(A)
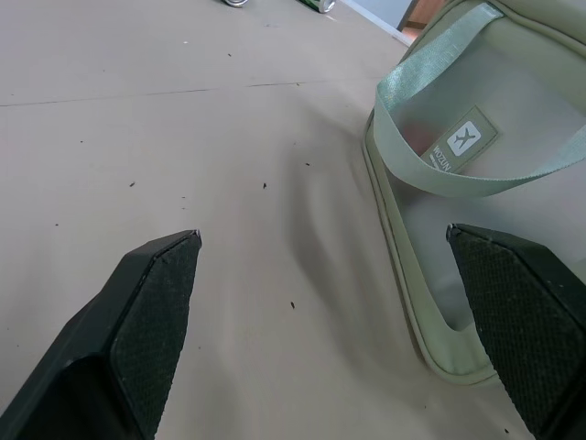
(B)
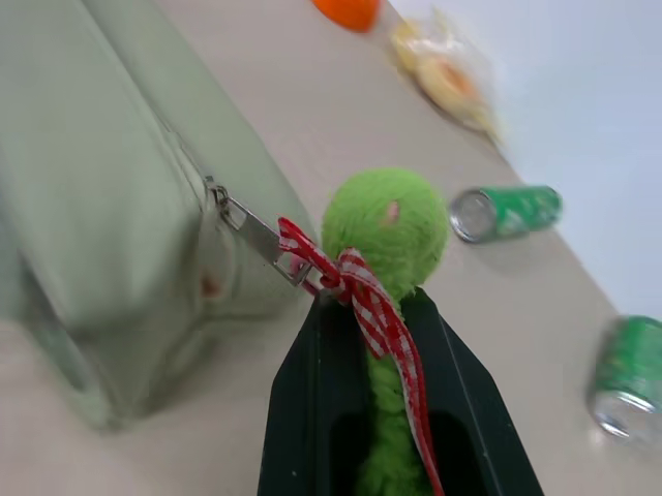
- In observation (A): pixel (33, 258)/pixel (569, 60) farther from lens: pixel (569, 60)
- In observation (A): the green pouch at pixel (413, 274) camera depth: 227 mm
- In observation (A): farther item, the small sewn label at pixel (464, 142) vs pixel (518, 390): the small sewn label at pixel (464, 142)
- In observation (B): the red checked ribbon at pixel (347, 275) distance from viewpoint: 75 mm
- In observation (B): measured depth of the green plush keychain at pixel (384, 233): 77 mm
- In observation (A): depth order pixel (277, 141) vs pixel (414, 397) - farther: pixel (277, 141)
